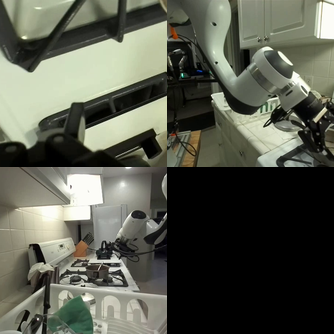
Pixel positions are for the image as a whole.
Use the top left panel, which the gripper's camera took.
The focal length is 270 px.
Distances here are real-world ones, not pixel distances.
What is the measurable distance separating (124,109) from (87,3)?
0.739ft

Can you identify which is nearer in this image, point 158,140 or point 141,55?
point 141,55

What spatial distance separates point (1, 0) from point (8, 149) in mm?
155

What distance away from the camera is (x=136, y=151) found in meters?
0.790

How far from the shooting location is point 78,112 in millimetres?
142

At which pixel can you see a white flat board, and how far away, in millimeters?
(143, 115), 492 millimeters

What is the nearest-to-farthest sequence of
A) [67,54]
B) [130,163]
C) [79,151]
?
[79,151] → [67,54] → [130,163]

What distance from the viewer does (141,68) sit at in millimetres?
414

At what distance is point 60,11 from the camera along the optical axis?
27.1 centimetres

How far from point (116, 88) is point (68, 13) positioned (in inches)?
9.16

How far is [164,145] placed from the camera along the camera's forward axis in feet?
2.876

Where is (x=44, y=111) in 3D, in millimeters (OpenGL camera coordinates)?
(-58, -41, -408)

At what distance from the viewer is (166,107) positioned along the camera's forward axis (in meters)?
0.510

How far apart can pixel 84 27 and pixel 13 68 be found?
3.55 inches

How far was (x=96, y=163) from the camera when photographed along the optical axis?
92 mm

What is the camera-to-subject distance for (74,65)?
343 mm

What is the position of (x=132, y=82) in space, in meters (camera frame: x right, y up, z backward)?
(0.083, 0.002, -0.442)

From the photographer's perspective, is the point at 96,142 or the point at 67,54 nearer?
the point at 67,54
